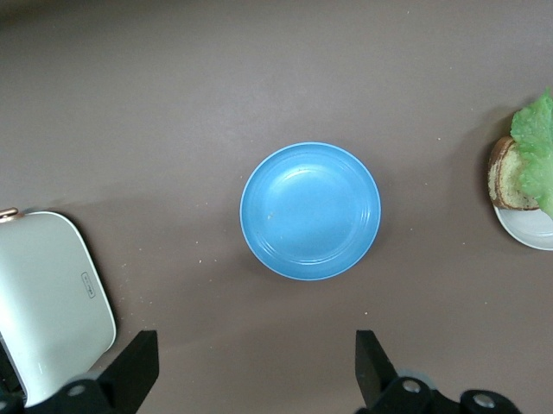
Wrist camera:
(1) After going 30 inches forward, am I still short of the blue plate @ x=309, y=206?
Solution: Nope
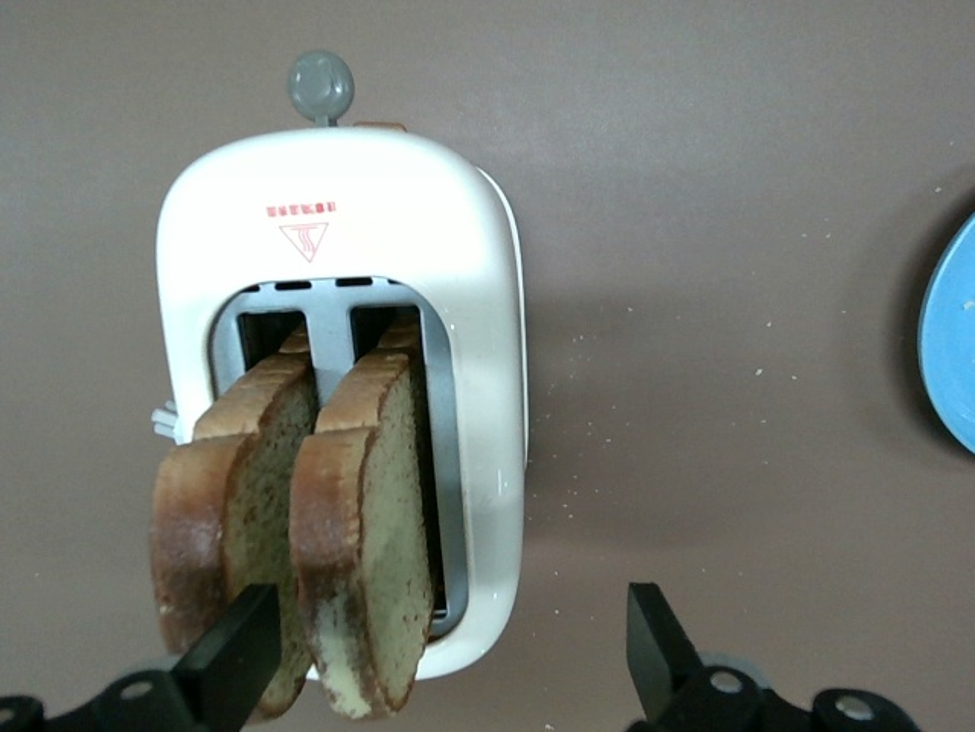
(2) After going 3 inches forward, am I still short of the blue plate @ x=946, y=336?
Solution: Yep
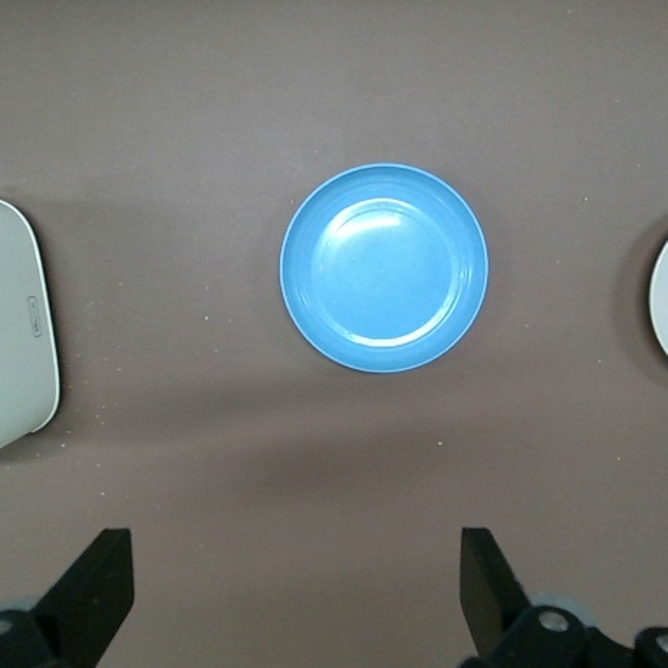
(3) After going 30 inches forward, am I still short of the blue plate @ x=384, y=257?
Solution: Nope
